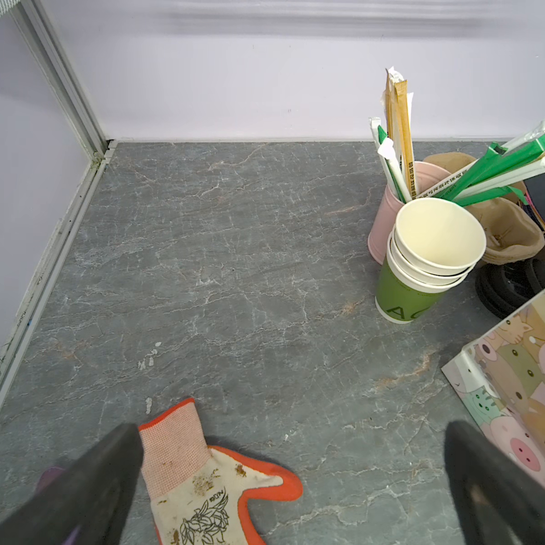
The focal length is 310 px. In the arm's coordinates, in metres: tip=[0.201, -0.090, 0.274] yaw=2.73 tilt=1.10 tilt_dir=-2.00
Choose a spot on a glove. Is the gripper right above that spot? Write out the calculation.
Glove: pixel (203, 481)
Going straight down, the gripper lands at: (273, 486)
Error right in the image ≈ -0.067 m
Error up in the image ≈ 0.003 m
Image right, in the arm's axes = (cos(yaw), sin(yaw)) = (cos(2.73), sin(2.73)) = (-0.916, 0.400)
Image up, in the arm's axes = (-sin(yaw), cos(yaw)) = (-0.400, -0.916)
Move = error right * image right + error up * image up = -0.067 * (-0.916, 0.400) + 0.003 * (-0.400, -0.916) = (0.060, -0.030) m
Goal = tip + move = (0.201, -0.090) + (0.060, -0.030) = (0.261, -0.120) m
Length of the move = sqrt(0.060^2 + (-0.030)^2) = 0.067 m
Lined up (within 0.02 m)? 0.067 >= 0.02, so no
